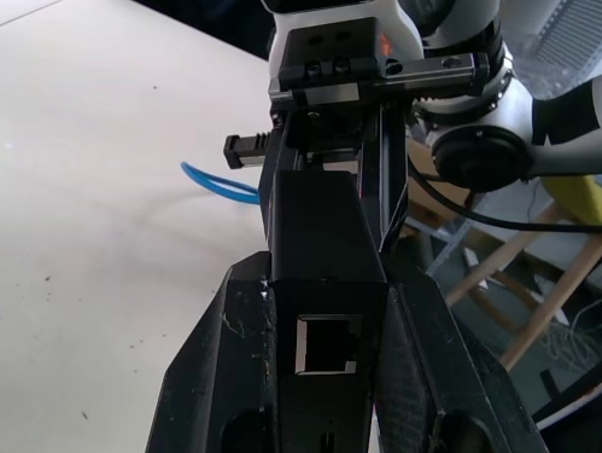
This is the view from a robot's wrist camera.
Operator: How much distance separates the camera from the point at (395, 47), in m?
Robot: 0.181 m
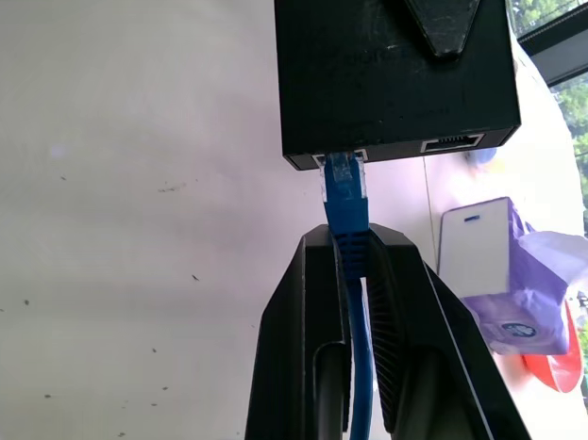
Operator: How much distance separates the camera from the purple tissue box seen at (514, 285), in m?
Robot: 0.278 m
